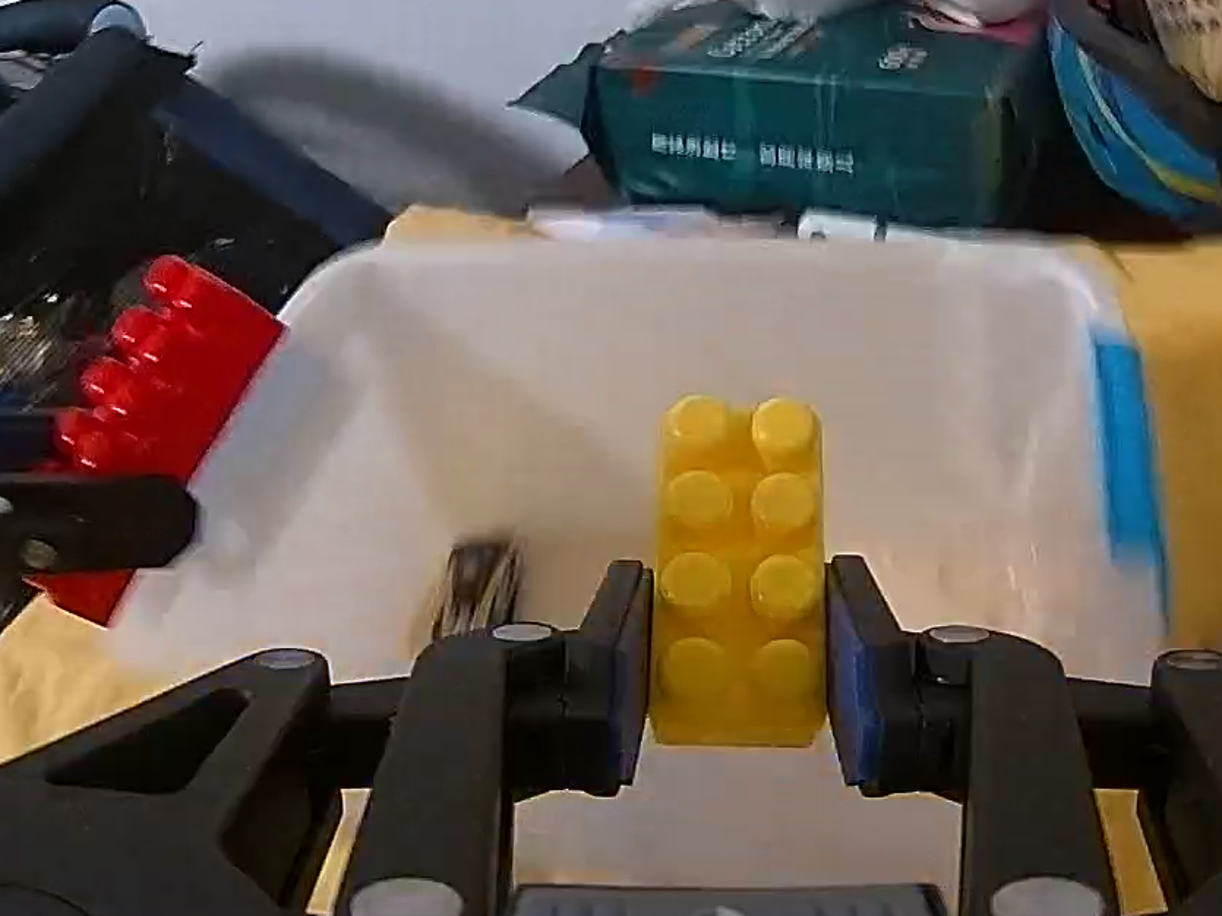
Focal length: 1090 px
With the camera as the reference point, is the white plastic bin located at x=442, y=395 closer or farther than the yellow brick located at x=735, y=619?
farther

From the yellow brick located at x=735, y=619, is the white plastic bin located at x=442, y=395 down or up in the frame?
up

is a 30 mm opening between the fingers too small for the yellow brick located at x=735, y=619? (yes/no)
no

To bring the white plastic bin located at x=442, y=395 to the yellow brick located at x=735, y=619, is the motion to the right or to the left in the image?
right

